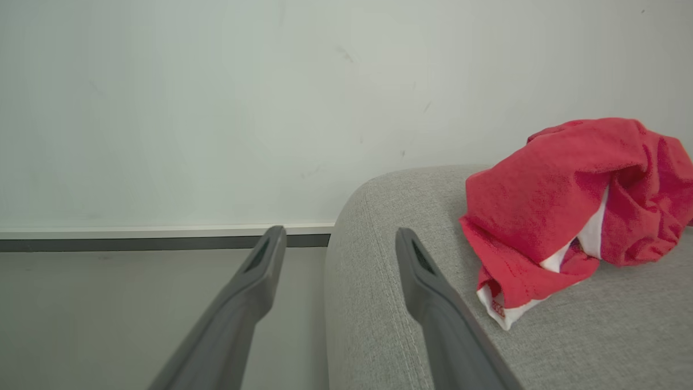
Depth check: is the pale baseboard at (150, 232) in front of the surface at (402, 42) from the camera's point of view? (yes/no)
No.
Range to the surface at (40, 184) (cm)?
It's 54.3 centimetres away.
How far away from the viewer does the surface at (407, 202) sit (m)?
Estimated at 0.278 metres.
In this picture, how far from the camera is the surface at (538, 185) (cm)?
I'd estimate 17.2 centimetres.
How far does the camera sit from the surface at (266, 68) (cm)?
48.6 centimetres from the camera.
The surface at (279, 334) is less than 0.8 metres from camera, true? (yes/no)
Yes.
